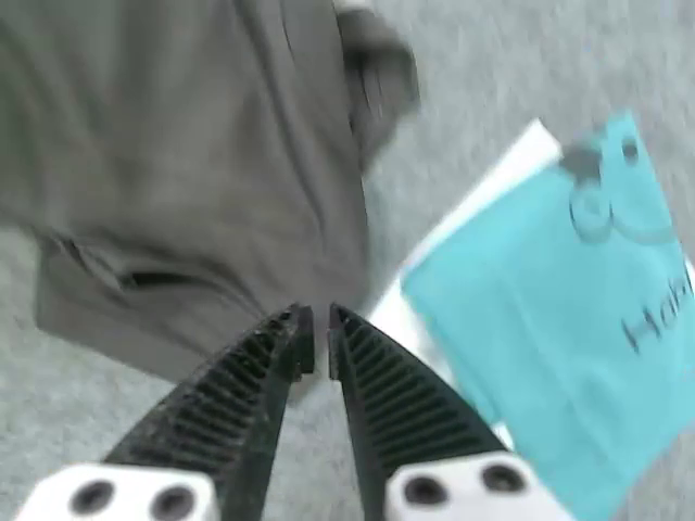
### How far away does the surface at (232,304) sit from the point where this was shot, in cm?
roughly 23.5 centimetres

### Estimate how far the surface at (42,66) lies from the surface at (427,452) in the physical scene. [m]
roughly 0.227 metres

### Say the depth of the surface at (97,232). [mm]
roughly 219 millimetres

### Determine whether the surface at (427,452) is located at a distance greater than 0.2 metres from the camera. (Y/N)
N

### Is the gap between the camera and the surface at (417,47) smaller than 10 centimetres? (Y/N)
N

